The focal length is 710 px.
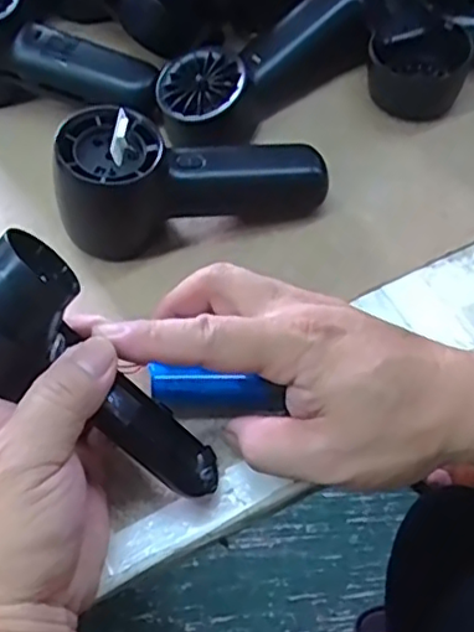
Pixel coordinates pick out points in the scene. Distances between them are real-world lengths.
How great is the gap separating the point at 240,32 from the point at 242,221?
0.18 metres

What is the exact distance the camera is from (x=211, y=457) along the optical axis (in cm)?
33.8

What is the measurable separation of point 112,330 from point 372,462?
12.3 centimetres

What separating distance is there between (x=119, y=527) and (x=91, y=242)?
164mm

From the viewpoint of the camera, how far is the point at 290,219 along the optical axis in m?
0.42

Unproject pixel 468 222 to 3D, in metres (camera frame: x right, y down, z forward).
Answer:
(0.133, -0.053, 0.422)

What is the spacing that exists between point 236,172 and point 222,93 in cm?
6.8

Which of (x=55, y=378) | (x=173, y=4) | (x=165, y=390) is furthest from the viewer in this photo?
(x=173, y=4)

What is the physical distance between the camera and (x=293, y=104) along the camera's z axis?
1.596 ft

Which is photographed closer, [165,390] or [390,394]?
[390,394]

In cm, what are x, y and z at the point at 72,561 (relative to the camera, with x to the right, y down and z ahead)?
(-6.3, 9.4, 26.1)

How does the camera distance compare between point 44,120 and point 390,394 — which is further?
point 44,120

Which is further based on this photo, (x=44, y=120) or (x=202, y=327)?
(x=44, y=120)

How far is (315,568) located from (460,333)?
72.6 centimetres

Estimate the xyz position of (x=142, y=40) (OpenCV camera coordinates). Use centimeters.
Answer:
(-6.2, -17.7, 47.7)

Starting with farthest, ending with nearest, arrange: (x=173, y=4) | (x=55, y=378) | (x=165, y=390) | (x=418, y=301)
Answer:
(x=173, y=4) > (x=418, y=301) > (x=165, y=390) > (x=55, y=378)

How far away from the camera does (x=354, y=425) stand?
28.9cm

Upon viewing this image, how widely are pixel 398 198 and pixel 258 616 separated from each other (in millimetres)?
745

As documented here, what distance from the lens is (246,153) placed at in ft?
1.36

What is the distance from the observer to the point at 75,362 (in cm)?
27.8

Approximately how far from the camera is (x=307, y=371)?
0.29m

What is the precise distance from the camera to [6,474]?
24.7 cm

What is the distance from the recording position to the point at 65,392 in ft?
0.87
